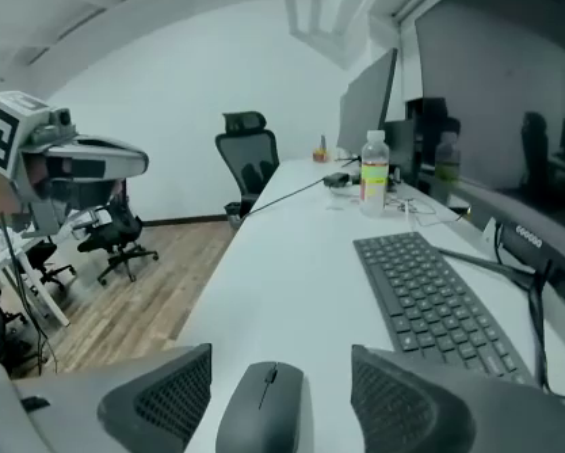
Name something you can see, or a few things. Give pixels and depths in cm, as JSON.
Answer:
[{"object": "white desk", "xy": [298, 250], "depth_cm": 38.6}, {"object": "dark grey computer mouse", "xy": [260, 423], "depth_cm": 10.9}]

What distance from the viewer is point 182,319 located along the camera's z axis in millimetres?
1167

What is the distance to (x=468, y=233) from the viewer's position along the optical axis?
1.191ft

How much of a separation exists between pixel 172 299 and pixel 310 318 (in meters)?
1.46

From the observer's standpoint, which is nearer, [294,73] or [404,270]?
[404,270]

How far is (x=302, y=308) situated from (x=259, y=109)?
2168 mm

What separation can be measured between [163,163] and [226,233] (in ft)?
3.99

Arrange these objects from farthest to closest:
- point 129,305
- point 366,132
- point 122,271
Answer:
1. point 122,271
2. point 129,305
3. point 366,132

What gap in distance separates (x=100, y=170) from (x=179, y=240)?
2293 millimetres

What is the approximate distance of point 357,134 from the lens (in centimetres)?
68.3

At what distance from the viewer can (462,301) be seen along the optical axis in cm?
18.7

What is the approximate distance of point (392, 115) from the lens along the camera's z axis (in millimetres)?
1207

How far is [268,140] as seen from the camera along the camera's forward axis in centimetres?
153.2

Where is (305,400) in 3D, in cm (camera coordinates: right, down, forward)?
(2.1, 15.3, 14.4)

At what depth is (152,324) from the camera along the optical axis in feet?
3.70

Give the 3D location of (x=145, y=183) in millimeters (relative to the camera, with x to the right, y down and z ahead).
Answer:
(-1808, -596, 2424)

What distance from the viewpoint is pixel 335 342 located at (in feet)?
0.65

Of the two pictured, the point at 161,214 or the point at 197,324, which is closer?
the point at 197,324
